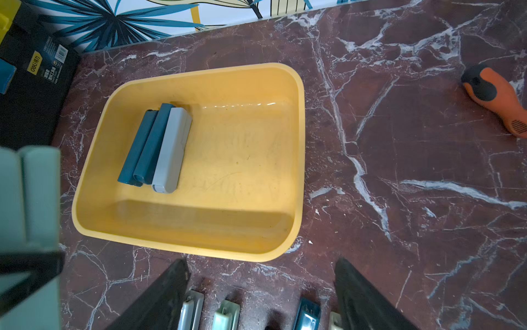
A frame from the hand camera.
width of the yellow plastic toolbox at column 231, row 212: 25.0 centimeters.
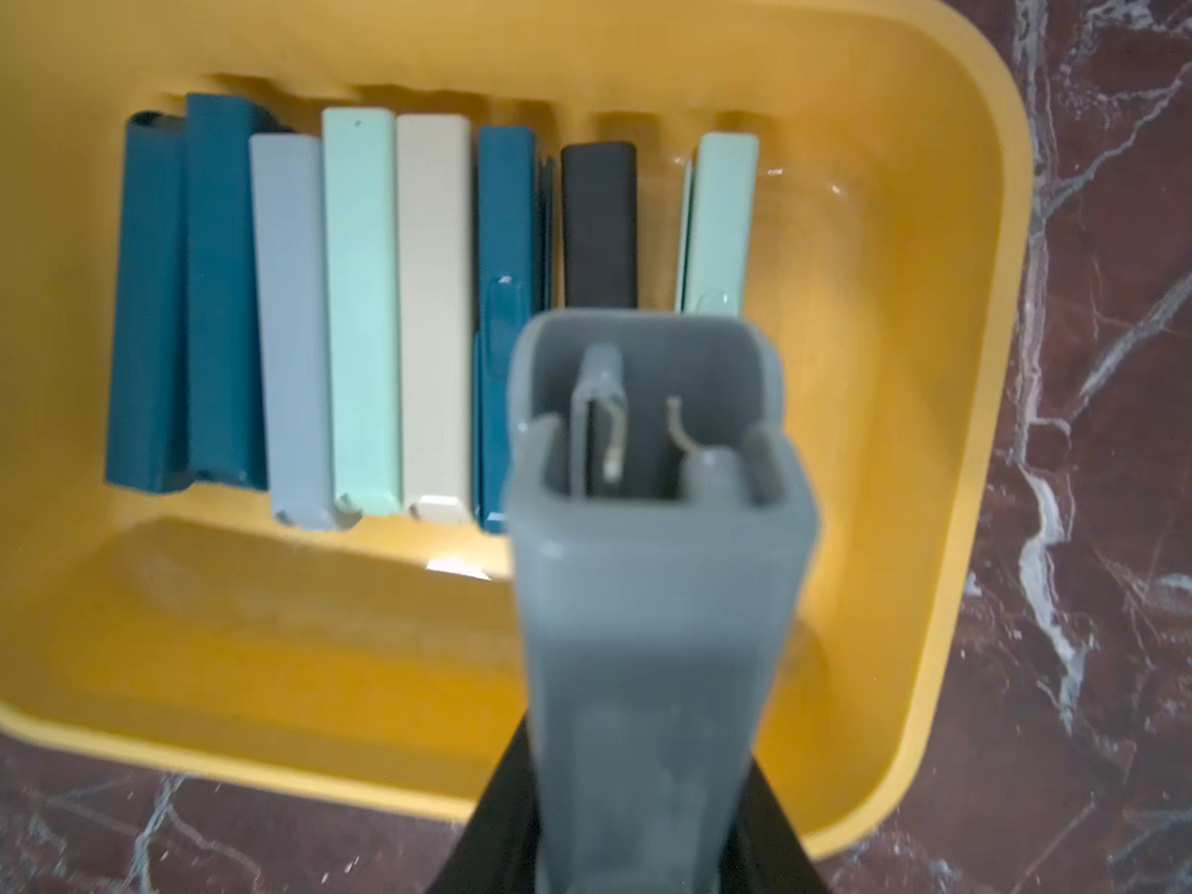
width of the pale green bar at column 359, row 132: 2.6 centimeters.
